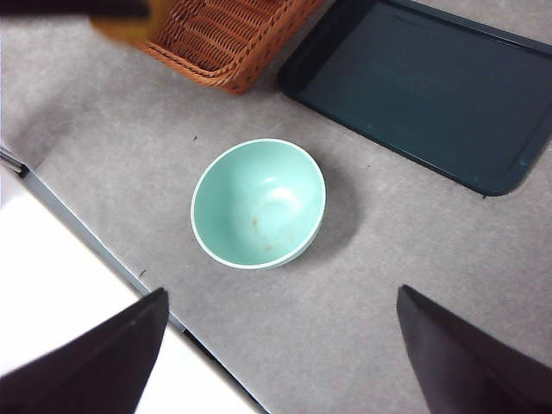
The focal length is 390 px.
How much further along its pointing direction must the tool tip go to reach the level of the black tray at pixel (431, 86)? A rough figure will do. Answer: 30 cm
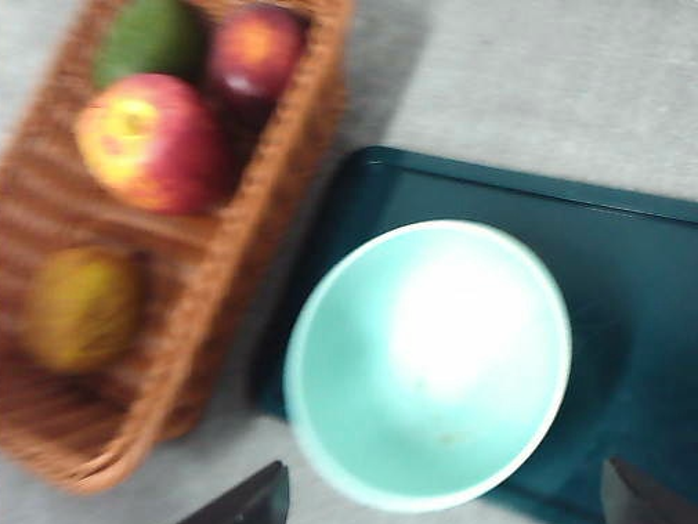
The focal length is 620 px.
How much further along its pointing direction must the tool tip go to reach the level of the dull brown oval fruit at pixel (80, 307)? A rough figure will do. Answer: 20 cm
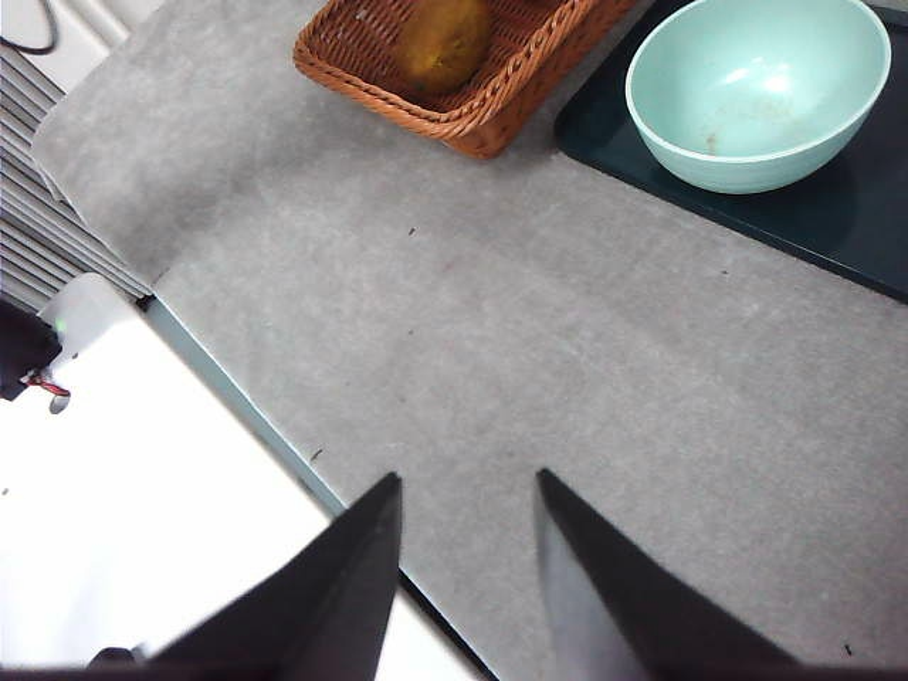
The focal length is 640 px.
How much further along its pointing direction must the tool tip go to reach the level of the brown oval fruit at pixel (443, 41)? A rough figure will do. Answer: 36 cm
